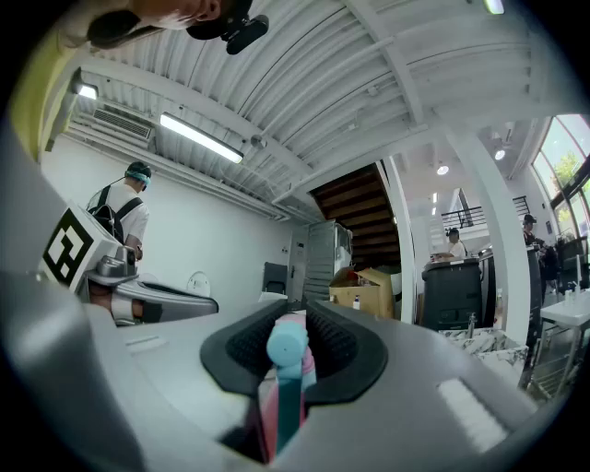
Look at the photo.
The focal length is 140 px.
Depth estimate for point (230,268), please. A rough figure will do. 257 centimetres.
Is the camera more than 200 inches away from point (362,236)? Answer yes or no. no
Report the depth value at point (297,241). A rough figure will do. Estimated at 385 centimetres.
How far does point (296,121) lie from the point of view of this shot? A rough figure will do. About 144 centimetres from the camera.
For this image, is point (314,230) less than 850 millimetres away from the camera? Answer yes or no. no
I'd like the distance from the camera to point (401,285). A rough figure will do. Its depth is about 162 centimetres.
